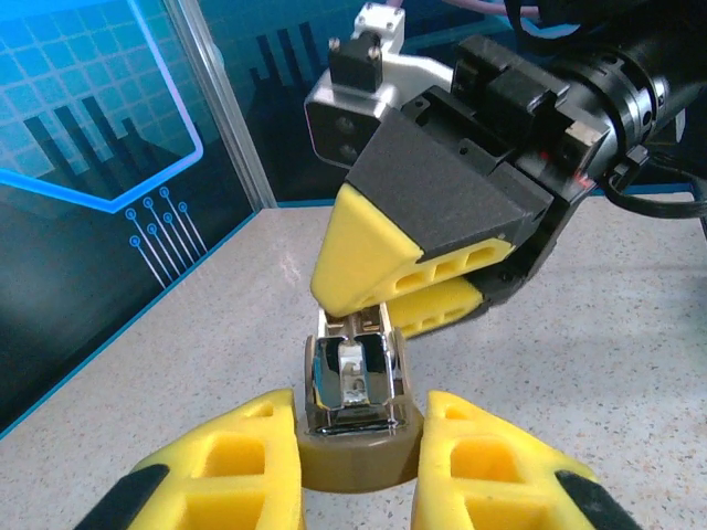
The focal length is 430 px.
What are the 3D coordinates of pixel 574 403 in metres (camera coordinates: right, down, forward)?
(0.178, 0.112, 0.344)

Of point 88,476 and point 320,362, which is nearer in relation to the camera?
point 320,362

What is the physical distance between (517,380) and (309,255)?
37.7 centimetres

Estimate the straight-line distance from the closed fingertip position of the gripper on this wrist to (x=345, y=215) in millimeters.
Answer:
62

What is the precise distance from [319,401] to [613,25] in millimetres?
193

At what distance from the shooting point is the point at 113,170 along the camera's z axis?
2.138 ft

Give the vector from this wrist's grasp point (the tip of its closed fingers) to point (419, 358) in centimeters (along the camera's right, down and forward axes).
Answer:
(6.5, 6.0, 33.8)

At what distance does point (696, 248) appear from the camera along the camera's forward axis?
45.2 cm

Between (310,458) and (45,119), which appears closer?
(310,458)

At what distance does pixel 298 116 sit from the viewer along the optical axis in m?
0.773

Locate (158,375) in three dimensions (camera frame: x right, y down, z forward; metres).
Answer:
(-0.236, 0.135, 0.517)

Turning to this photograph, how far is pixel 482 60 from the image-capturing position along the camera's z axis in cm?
14.2

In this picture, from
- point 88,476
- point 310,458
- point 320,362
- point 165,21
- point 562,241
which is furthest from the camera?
point 165,21

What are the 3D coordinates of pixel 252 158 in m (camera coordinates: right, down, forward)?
(-0.202, -0.212, 0.858)

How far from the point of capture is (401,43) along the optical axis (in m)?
0.204

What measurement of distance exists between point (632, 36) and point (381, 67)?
0.333ft

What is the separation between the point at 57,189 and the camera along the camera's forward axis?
58.5 cm

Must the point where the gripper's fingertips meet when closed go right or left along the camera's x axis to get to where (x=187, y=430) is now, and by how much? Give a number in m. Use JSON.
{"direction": "left", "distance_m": 0.170}

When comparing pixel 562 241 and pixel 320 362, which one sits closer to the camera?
pixel 320 362

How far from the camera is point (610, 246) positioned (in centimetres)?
49.2

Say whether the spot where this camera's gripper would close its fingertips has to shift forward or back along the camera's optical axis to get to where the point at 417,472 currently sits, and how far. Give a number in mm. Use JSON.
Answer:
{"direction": "back", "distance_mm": 21}

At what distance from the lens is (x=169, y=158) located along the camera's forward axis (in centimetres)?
73.6

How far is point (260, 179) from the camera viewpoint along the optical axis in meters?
0.880

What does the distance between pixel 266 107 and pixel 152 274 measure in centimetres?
36.0

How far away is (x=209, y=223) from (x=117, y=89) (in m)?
0.265

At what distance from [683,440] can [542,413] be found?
0.091 metres

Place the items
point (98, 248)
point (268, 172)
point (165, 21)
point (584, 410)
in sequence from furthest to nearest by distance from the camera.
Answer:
point (268, 172) > point (165, 21) > point (98, 248) > point (584, 410)
